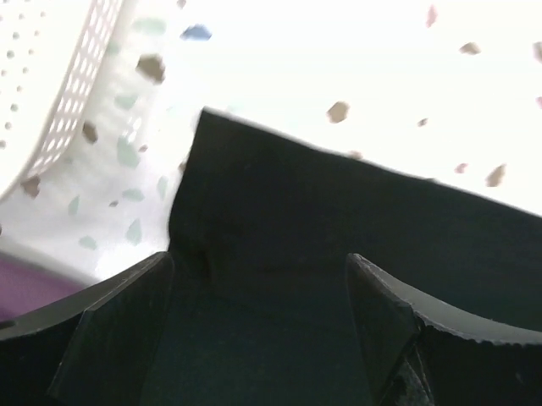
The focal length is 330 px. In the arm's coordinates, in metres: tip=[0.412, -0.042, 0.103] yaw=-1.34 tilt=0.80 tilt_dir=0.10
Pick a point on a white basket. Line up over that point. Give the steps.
White basket: at (53, 40)
Spot straight below the gripper: (245, 233)
Error right in the picture ≈ -0.083 m
Error up in the picture ≈ 0.091 m
Picture right, in the arm's axes = (cos(yaw), sin(yaw)) = (cos(-1.34), sin(-1.34)) = (0.229, -0.973)
Picture up, in the arm's axes = (-sin(yaw), cos(yaw)) = (0.973, 0.229)
Move = error right · picture right + error up · picture up = -0.083 · (0.229, -0.973) + 0.091 · (0.973, 0.229) = (0.070, 0.102) m
Target = tip + move = (0.412, -0.042) + (0.070, 0.102) = (0.482, 0.060) m
Length of the move = √(0.070² + 0.102²) = 0.124 m
Lined up to begin with (within 0.02 m)? 0.124 ≥ 0.02, so no
